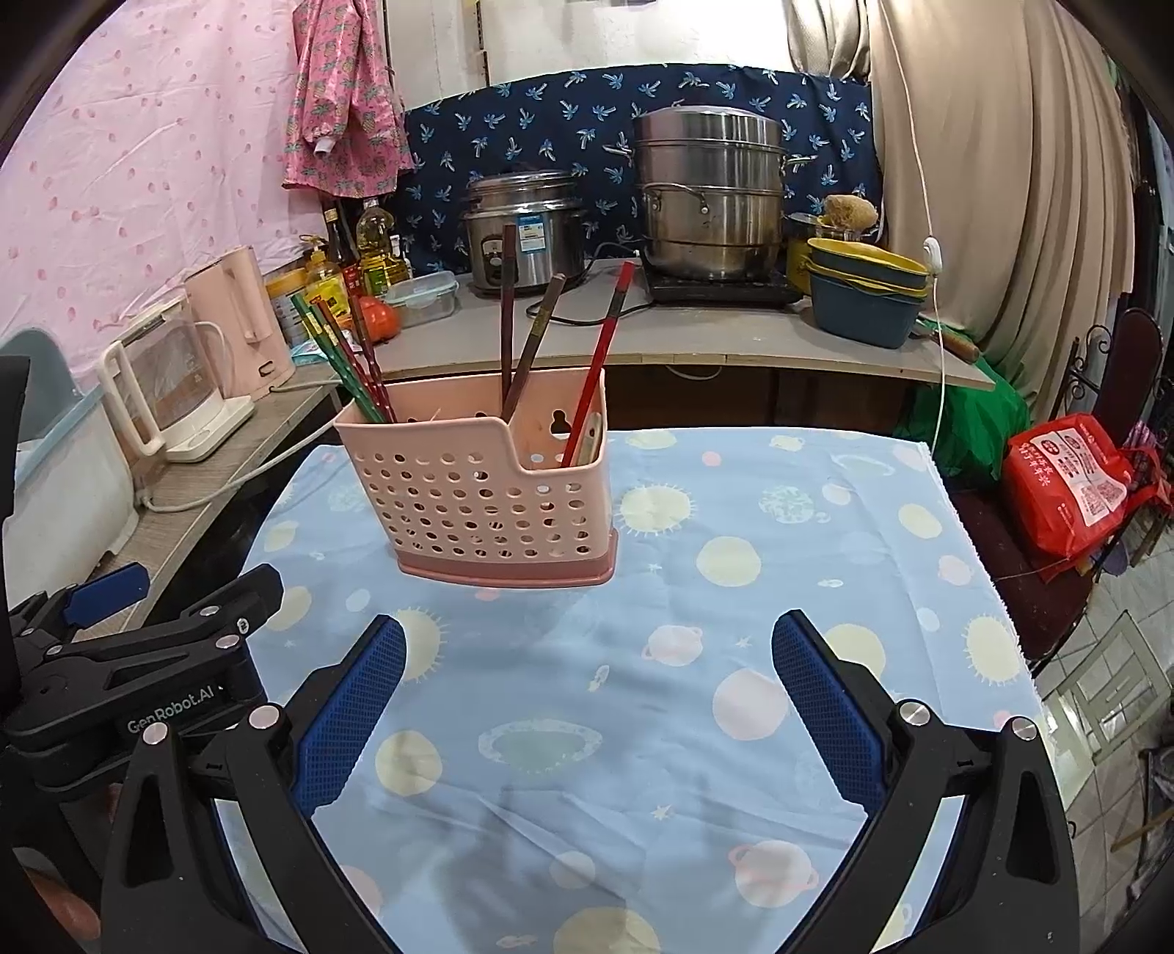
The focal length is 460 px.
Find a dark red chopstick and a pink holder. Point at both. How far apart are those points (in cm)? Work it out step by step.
Dark red chopstick: at (588, 382), depth ≈ 29.2 cm
Pink holder: at (475, 501), depth ≈ 29.7 cm
Difference across the image ≈ 10.9 cm
Depth difference = 29.7 - 29.2 = 0.5 cm
Total distance = sqrt(difference across the image^2 + depth difference^2) = sqrt(10.9^2 + 0.5^2) = 10.9 cm
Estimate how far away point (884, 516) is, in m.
0.357
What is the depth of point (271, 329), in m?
0.509
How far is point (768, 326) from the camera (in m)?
0.668
